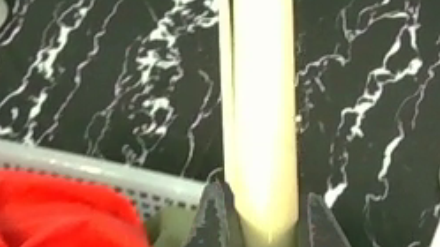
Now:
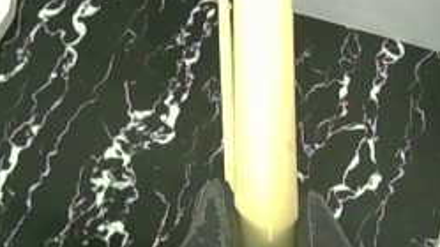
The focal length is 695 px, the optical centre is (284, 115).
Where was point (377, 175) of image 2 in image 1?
[417, 60]
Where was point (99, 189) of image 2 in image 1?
[145, 68]
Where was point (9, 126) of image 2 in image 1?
[59, 8]
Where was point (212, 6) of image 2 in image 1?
out of view
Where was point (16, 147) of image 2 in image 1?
[65, 28]
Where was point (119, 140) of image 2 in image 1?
[164, 23]
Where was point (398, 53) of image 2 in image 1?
out of view
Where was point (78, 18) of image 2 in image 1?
out of view
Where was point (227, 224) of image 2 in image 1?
on the gripper
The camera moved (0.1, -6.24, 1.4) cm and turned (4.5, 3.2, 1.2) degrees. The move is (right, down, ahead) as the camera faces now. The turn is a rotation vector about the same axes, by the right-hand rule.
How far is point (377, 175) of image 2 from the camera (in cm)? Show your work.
Same point in image 1: (417, 60)
Lens distortion: small
Without the rotation = (417, 60) rotated by (-4.5, -3.2, -1.2) degrees = (376, 113)
Parallax in y = 113 - 175 = -62 px
Pixels from centre = 113 - 115 = -2 px
Depth = (focal length · move down - pixels from centre · move ahead) / parallax = (695 · (-6.24) - (-2) · 1.4) / (-62) = (-4336.8 - (-2.8)) / (-62) = -4334 / (-62) = 69.9 cm
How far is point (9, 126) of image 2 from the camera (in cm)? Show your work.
Same point in image 1: (59, 8)
Lens distortion: small
Without the rotation = (59, 8) rotated by (-4.5, -3.2, -1.2) degrees = (16, 67)
Parallax in y = 67 - 126 = -59 px
Pixels from centre = 67 - 115 = -48 px
Depth = (focal length · move down - pixels from centre · move ahead) / parallax = (695 · (-6.24) - (-48) · 1.4) / (-59) = (-4336.8 - (-67.2)) / (-59) = -4269.6 / (-59) = 72.4 cm
